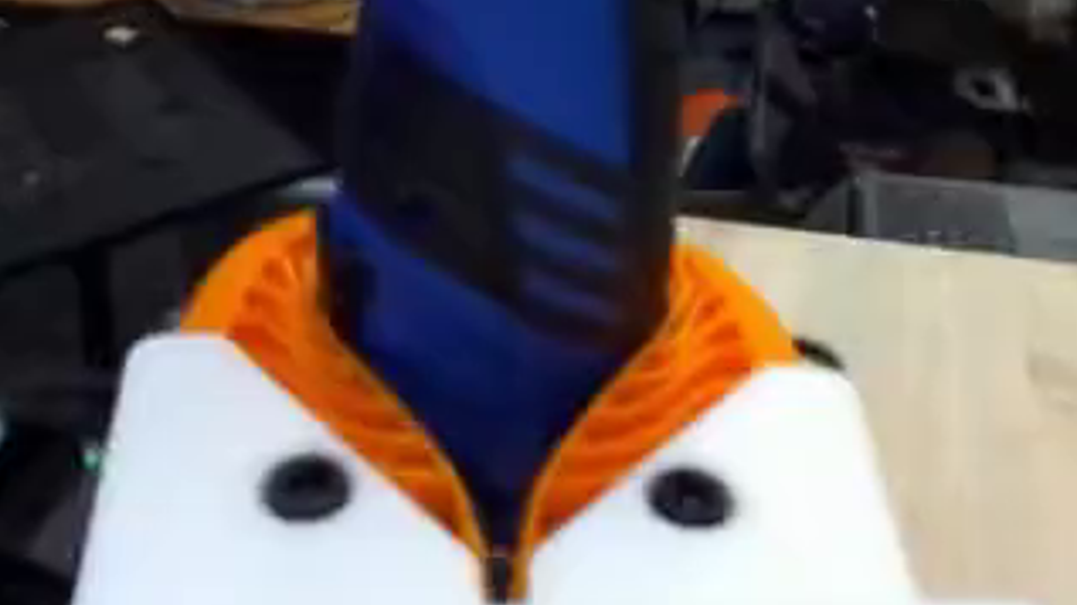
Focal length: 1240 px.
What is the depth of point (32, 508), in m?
0.399
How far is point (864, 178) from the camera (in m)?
1.076
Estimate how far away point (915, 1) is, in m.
2.058
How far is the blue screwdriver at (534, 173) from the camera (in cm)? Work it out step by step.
Physical size ≈ 4.5 cm
Opposite edges: (343, 179), (675, 170)
Size in pixels = √((675 - 343)² + (179 - 170)²) = 332 px
Depth = focal length × physical size / size in pixels = 1240 × 4.5 / 332 = 16.8 cm
